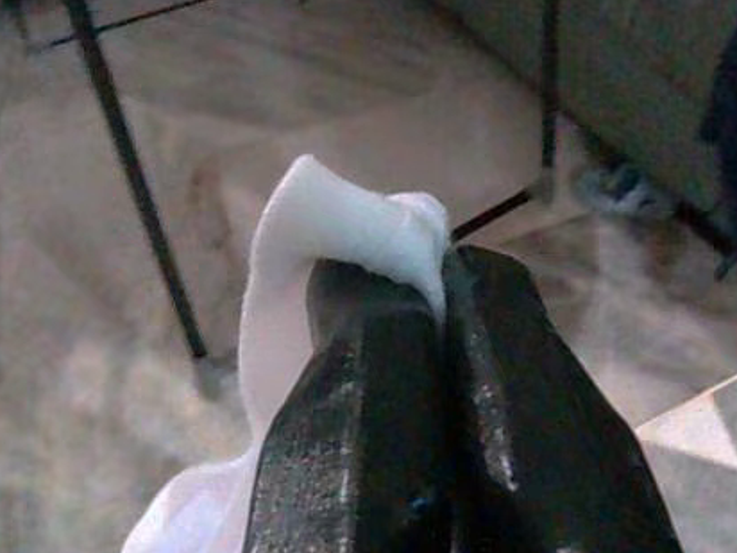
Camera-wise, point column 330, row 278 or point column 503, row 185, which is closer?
Looking at point column 330, row 278 and point column 503, row 185, what sits nearer the lens is point column 330, row 278.

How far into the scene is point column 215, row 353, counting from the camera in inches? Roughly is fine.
Point column 215, row 353 is at a depth of 32 inches.

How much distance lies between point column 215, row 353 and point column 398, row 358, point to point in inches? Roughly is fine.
The 3D distance between point column 215, row 353 and point column 398, row 358 comes to 30 inches.

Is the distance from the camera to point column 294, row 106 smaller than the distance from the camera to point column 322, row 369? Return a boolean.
false

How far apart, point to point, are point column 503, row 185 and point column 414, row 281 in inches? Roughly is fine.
Taking depth into account, point column 503, row 185 and point column 414, row 281 are 37 inches apart.

